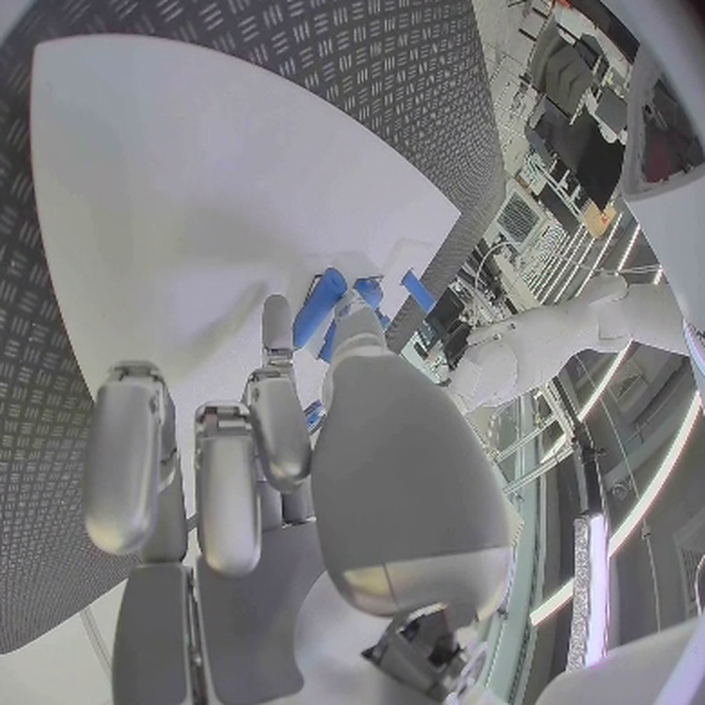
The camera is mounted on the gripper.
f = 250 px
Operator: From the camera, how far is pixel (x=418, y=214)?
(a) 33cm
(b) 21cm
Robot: b
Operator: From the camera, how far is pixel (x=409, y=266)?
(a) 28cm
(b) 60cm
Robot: a
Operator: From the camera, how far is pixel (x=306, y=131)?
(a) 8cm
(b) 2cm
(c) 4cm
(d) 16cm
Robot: a
